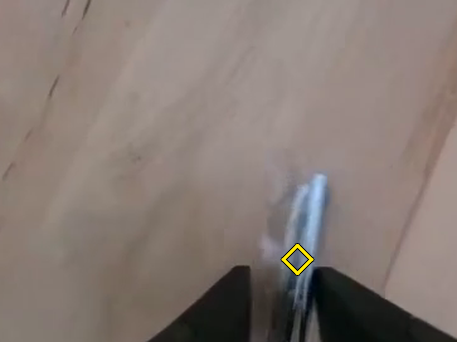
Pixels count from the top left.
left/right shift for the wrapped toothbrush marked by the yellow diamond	0.4 centimeters to the right
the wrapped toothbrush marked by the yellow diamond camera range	11.1 centimeters
